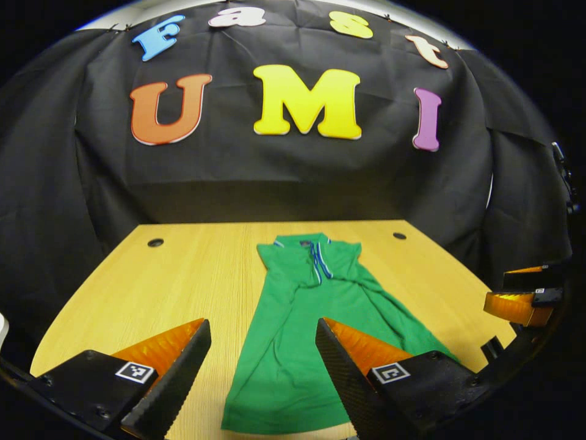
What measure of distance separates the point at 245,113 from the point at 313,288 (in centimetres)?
55.3

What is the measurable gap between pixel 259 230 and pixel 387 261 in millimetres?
395

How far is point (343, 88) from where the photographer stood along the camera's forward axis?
0.483 m

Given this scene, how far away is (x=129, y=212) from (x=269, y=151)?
571mm

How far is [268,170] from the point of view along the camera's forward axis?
0.575 meters

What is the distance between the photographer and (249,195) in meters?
0.603

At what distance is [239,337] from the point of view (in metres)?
0.244

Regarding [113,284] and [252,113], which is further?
[252,113]

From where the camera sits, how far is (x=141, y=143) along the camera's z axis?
1.467 feet

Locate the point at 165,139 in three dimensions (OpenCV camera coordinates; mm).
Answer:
(-387, -292, 467)

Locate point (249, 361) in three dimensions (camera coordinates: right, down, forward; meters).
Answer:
(-0.052, 0.225, 0.201)

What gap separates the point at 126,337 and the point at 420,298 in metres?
0.571

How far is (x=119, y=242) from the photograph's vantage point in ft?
1.902

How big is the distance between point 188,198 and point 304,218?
1.319ft

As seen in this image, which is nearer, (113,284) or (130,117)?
(113,284)

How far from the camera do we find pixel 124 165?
1.505 feet

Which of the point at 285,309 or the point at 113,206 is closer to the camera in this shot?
the point at 285,309

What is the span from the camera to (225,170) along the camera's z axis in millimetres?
550

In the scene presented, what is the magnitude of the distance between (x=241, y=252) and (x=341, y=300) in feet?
0.942

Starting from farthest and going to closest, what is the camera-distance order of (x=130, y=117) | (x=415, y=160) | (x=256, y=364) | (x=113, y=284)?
(x=415, y=160), (x=130, y=117), (x=113, y=284), (x=256, y=364)

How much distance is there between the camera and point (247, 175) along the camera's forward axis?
0.570 meters

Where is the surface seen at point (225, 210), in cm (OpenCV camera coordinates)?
(-22.1, -3.6, 61.4)

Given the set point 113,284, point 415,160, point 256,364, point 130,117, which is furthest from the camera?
point 415,160
